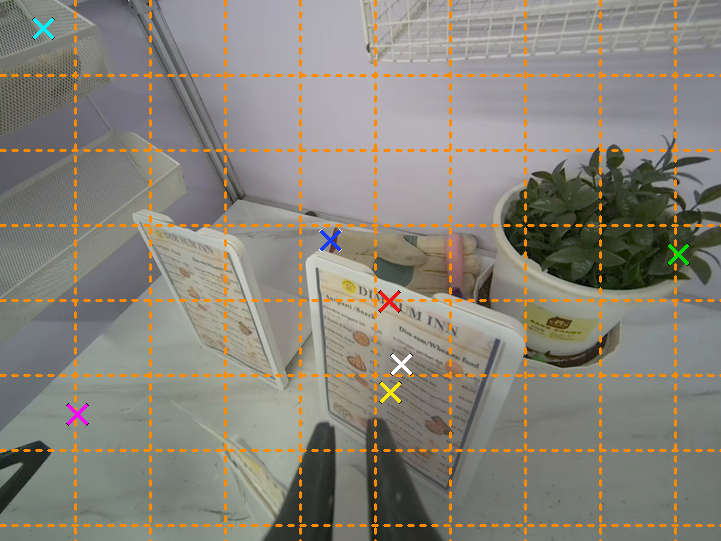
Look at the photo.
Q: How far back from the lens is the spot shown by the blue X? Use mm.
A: 571 mm
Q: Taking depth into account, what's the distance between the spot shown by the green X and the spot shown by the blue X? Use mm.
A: 447 mm
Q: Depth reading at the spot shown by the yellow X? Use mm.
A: 279 mm
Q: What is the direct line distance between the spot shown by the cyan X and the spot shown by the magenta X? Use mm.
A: 485 mm
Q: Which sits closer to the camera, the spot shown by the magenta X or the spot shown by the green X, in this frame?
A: The spot shown by the green X
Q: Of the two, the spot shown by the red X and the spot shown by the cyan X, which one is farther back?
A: The spot shown by the cyan X
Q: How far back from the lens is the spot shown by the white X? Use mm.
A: 253 mm
